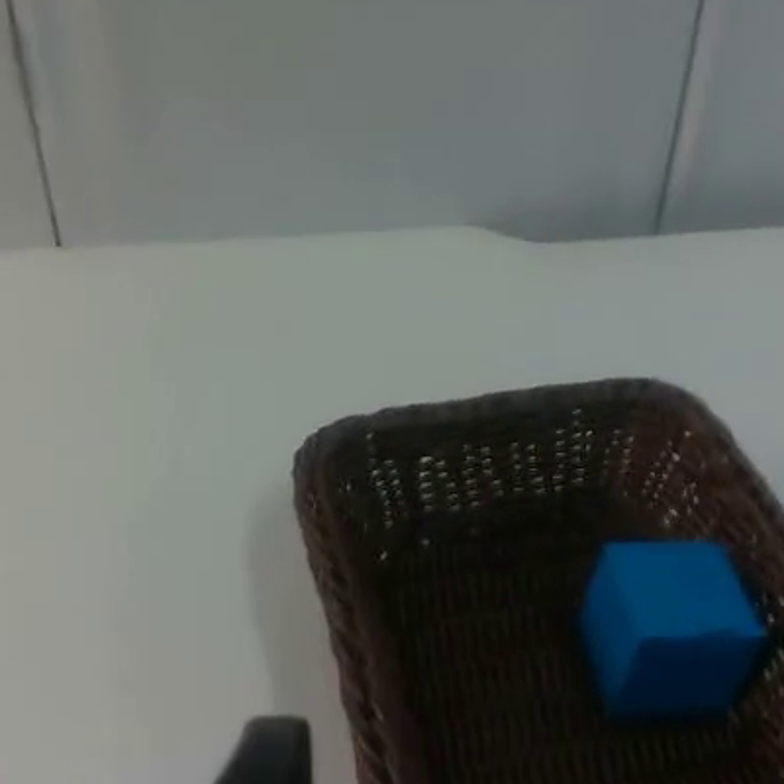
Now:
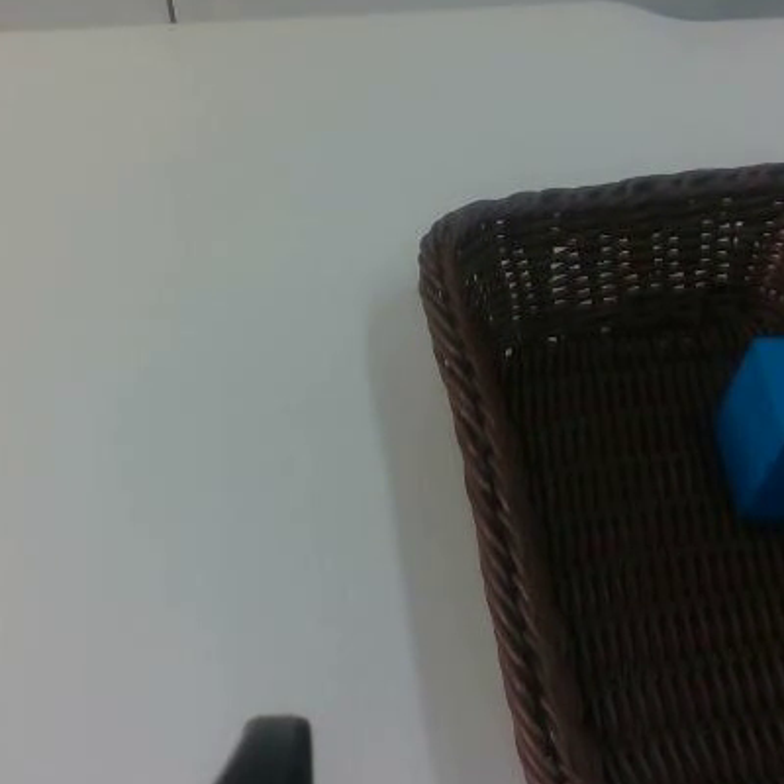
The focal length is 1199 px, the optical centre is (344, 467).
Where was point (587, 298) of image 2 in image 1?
[455, 503]
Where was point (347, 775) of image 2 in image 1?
out of view
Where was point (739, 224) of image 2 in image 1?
[590, 433]
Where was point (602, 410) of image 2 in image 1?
[474, 611]
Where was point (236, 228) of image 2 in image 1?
[119, 441]
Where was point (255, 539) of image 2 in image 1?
[136, 756]
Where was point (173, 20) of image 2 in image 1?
[58, 244]
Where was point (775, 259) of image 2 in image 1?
[624, 464]
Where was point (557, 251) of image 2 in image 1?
[424, 461]
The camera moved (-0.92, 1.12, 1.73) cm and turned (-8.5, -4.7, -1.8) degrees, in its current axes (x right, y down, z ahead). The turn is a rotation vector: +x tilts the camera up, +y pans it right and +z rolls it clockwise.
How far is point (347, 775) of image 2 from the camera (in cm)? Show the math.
Match in image 1: out of view, so can't triangulate
Depth by eye ≈ 41.5 cm
